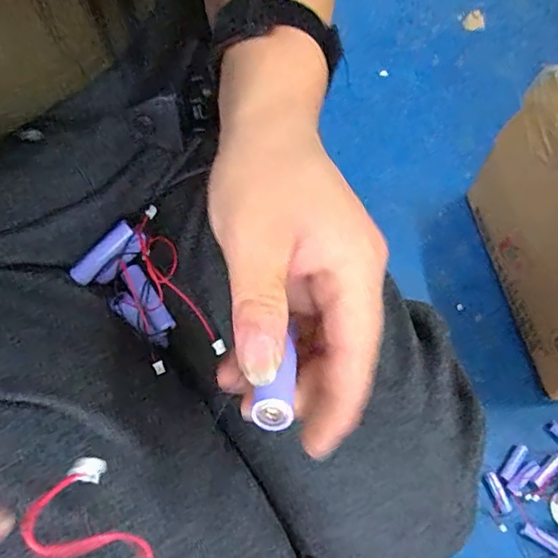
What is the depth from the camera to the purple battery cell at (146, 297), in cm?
34.7
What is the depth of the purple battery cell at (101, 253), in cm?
33.6
